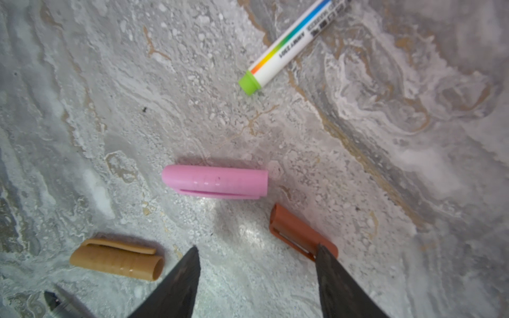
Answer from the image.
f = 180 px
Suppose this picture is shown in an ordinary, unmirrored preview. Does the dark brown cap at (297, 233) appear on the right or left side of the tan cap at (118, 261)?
Right.

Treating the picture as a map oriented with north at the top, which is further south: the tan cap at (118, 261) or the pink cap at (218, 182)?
The tan cap.

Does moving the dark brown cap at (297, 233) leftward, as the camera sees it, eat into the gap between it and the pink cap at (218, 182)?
Yes.

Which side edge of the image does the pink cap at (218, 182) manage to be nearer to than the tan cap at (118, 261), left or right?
Right.

